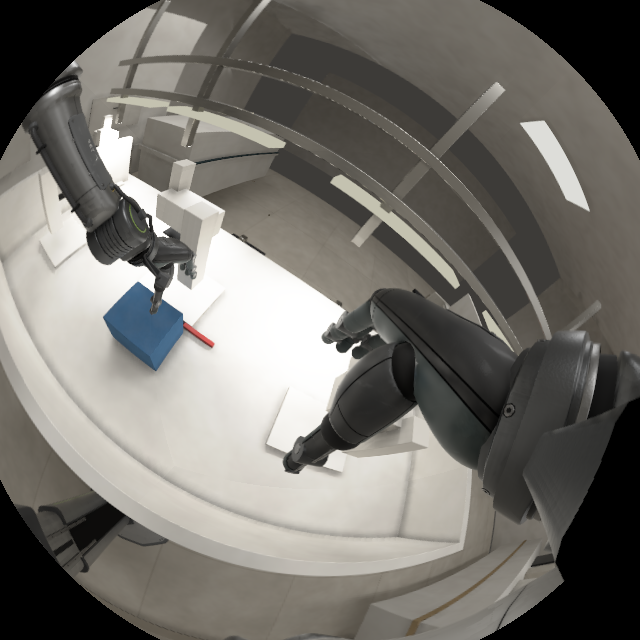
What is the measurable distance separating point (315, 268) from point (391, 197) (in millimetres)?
2341

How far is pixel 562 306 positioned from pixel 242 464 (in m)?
7.159

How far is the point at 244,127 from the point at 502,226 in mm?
9442

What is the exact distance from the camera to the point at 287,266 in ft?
8.615

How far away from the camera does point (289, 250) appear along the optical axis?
2.831 metres

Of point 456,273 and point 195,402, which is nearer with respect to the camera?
point 195,402

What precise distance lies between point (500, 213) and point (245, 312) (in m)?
9.348

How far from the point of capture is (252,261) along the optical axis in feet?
3.436

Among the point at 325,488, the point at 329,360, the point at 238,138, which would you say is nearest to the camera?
the point at 325,488

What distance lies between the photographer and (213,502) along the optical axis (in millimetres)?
426

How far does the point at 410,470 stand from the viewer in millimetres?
834

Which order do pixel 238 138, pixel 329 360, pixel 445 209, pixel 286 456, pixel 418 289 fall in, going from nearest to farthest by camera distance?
pixel 286 456
pixel 329 360
pixel 238 138
pixel 418 289
pixel 445 209

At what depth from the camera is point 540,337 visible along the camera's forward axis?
3.506 m

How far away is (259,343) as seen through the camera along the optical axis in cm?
82.9

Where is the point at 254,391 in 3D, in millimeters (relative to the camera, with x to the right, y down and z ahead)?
(-233, 254, 713)

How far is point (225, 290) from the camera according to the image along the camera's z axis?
0.870 metres

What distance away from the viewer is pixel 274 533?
372 mm

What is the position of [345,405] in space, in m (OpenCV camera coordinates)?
(0.012, 0.040, 0.095)

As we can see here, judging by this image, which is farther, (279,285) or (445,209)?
(445,209)

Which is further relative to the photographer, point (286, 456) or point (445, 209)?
point (445, 209)

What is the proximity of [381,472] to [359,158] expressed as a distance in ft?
27.098

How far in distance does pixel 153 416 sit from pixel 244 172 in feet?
9.871

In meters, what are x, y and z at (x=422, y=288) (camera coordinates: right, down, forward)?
(2.521, -0.775, 4.859)
